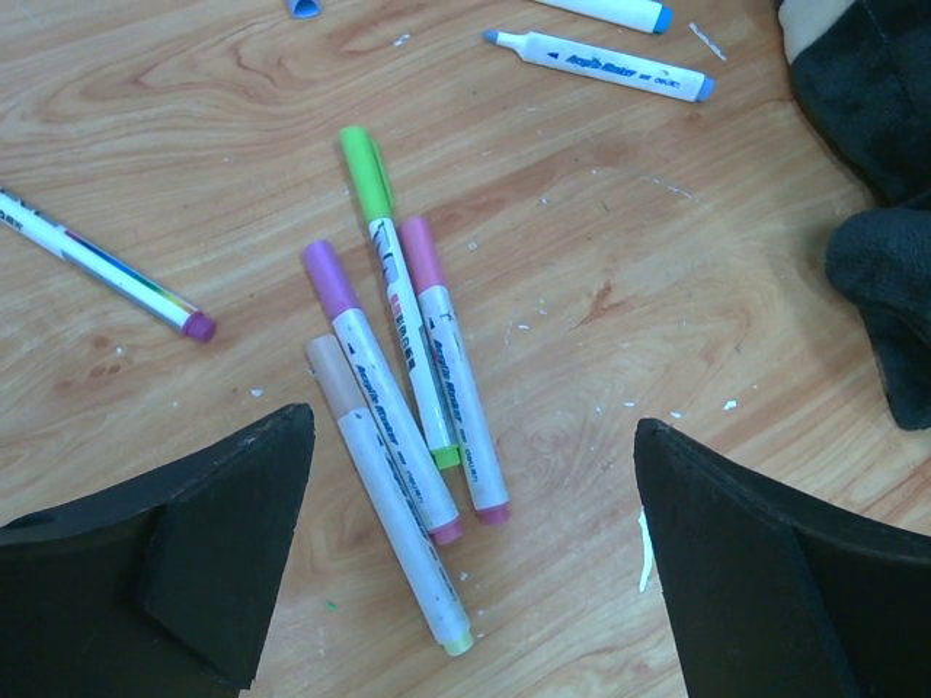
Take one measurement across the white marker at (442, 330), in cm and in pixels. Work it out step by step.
Physical span ≈ 12.1 cm
Edges: (411, 220), (498, 524)
Apparent span = √((498 − 411)² + (524 − 220)²) = 316 px
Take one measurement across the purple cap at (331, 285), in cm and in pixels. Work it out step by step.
Physical span ≈ 3.0 cm
Edges: (312, 243), (344, 311)
Apparent span = √((344 − 312)² + (311 − 243)²) = 75 px
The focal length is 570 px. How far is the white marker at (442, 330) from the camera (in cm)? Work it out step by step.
Depth = focal length × physical span ÷ apparent span = 570 × 12.1 ÷ 316 = 21.8 cm
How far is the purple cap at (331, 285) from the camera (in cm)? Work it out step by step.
Depth = focal length × physical span ÷ apparent span = 570 × 3.0 ÷ 75 = 22.8 cm
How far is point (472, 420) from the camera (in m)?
0.21
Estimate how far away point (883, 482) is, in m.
0.25
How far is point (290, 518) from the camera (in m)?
0.13
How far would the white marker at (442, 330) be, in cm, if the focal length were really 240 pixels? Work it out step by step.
Depth = focal length × physical span ÷ apparent span = 240 × 12.1 ÷ 316 = 9.2 cm
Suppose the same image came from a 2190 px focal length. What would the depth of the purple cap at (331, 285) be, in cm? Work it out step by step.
Depth = focal length × physical span ÷ apparent span = 2190 × 3.0 ÷ 75 = 87.6 cm
